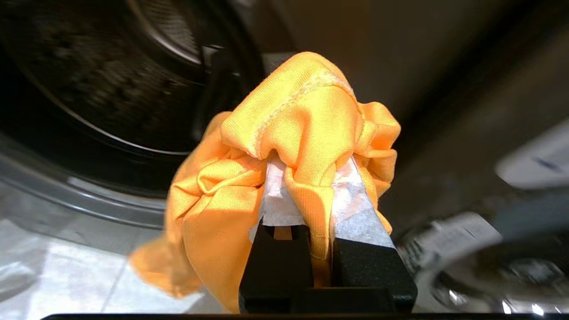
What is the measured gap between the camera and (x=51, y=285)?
28.32 inches

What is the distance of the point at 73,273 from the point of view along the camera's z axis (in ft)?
2.443

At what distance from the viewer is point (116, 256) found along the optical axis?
2.591ft

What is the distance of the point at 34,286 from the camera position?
2.319 ft

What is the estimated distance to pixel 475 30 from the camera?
41.0cm

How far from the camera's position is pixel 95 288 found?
0.743 metres

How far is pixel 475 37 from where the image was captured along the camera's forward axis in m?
0.417

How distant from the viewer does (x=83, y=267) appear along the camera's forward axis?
29.78 inches
